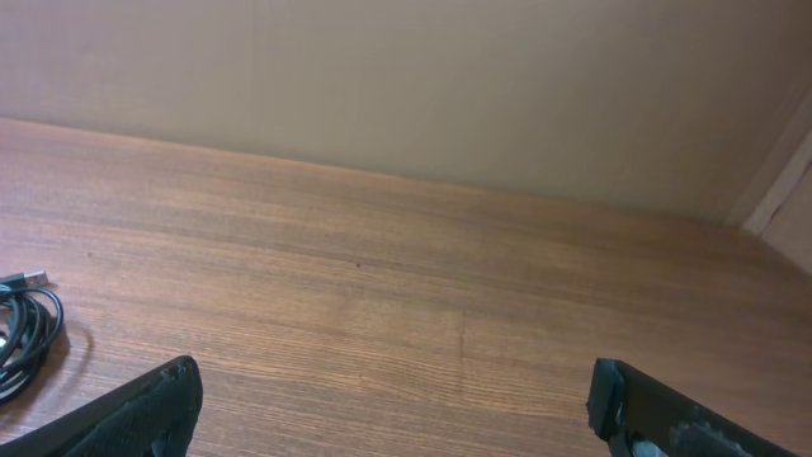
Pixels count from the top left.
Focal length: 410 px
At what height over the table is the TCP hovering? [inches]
6.9 in
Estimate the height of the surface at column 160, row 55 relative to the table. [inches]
4.7 in
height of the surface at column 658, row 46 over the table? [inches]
8.9 in
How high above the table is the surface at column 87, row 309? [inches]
0.0 in
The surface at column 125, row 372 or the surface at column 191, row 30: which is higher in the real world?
The surface at column 191, row 30
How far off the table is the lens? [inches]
10.0 in
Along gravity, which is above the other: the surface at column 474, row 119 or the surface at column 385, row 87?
The surface at column 385, row 87
